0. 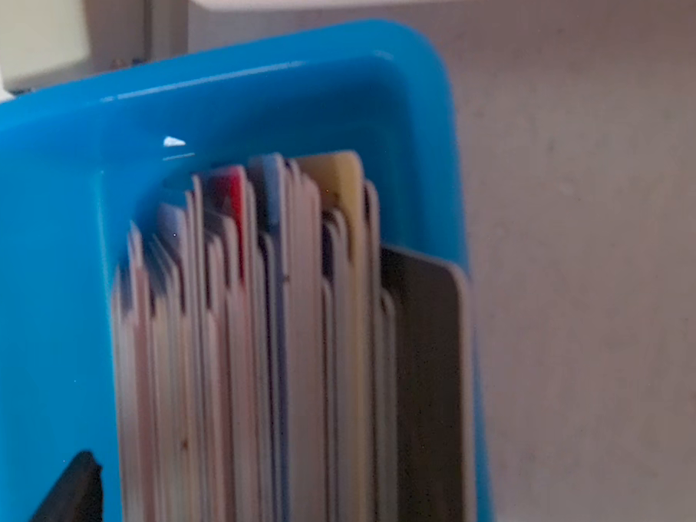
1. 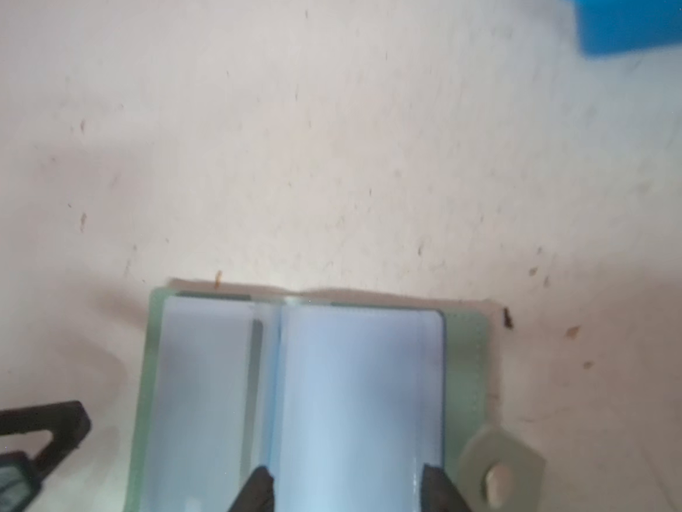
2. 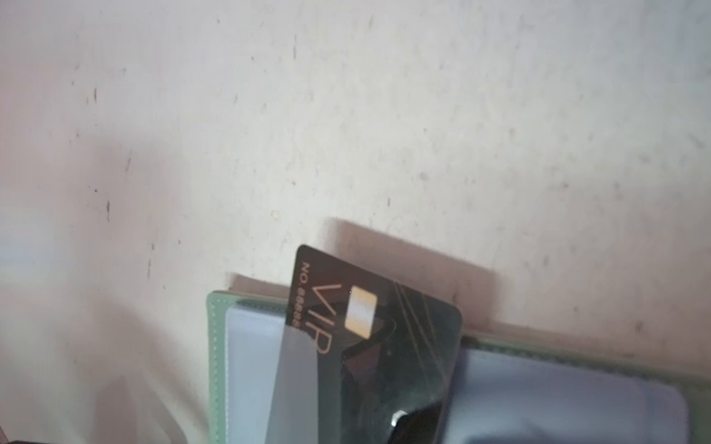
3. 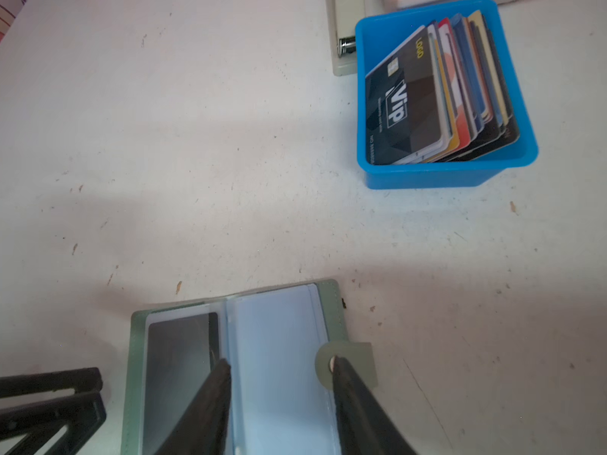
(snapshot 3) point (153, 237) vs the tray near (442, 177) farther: point (153, 237)
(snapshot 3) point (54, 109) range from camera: 0.294m
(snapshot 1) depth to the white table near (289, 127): 0.186m
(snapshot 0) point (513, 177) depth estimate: 0.109m
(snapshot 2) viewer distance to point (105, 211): 0.244m
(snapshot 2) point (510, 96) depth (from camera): 0.091m
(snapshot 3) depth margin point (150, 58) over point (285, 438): 0.149m
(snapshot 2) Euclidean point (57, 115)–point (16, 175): 0.119m
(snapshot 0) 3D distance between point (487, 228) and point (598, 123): 0.026m
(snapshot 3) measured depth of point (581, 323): 0.159m
